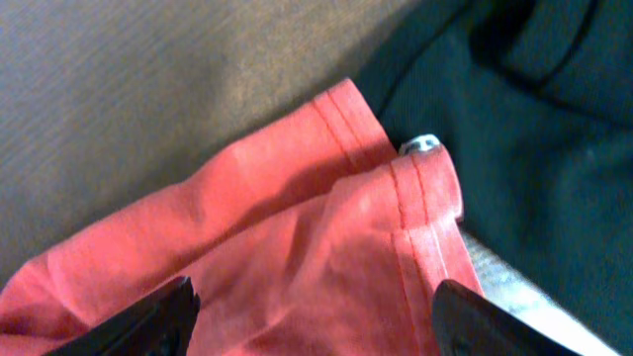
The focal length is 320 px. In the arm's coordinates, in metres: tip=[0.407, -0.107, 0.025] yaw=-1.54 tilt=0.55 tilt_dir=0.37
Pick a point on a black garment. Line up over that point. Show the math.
Black garment: at (499, 75)
Where the gripper would land: (319, 285)
Error right in the picture ≈ 0.061 m
Error up in the picture ≈ 0.072 m
Picture right, in the arm's axes = (cos(yaw), sin(yaw)) = (cos(-1.54), sin(-1.54)) = (0.031, -1.000)
Picture up, in the arm's axes = (-sin(yaw), cos(yaw)) = (1.000, 0.031)
Move = error right × picture right + error up × picture up = 0.061 × (0.031, -1.000) + 0.072 × (1.000, 0.031) = (0.074, -0.059) m
Goal = tip + move = (0.407, -0.107) + (0.074, -0.059) = (0.481, -0.166) m
Length of the move = √(0.074² + (-0.059)²) = 0.095 m
Lined up to begin with (within 0.02 m)? 0.095 ≥ 0.02, so no
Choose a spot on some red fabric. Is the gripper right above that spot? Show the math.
Red fabric: at (307, 228)
Where the gripper would land: (319, 285)
Error right in the picture ≈ -0.003 m
Error up in the picture ≈ 0.019 m
Picture right, in the arm's axes = (cos(yaw), sin(yaw)) = (cos(-1.54), sin(-1.54)) = (0.031, -1.000)
Picture up, in the arm's axes = (-sin(yaw), cos(yaw)) = (1.000, 0.031)
Move = error right × picture right + error up × picture up = -0.003 × (0.031, -1.000) + 0.019 × (1.000, 0.031) = (0.019, 0.004) m
Goal = tip + move = (0.407, -0.107) + (0.019, 0.004) = (0.426, -0.103) m
Length of the move = √(0.019² + 0.004²) = 0.019 m
Lined up (within 0.02 m)? 0.019 < 0.02, so yes
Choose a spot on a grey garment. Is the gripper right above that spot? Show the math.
Grey garment: at (141, 80)
Where the gripper would land: (319, 285)
Error right in the picture ≈ -0.089 m
Error up in the picture ≈ 0.085 m
Picture right, in the arm's axes = (cos(yaw), sin(yaw)) = (cos(-1.54), sin(-1.54)) = (0.031, -1.000)
Picture up, in the arm's axes = (-sin(yaw), cos(yaw)) = (1.000, 0.031)
Move = error right × picture right + error up × picture up = -0.089 × (0.031, -1.000) + 0.085 × (1.000, 0.031) = (0.082, 0.092) m
Goal = tip + move = (0.407, -0.107) + (0.082, 0.092) = (0.489, -0.015) m
Length of the move = √(0.082² + 0.092²) = 0.123 m
Lined up (within 0.02 m)? 0.123 ≥ 0.02, so no
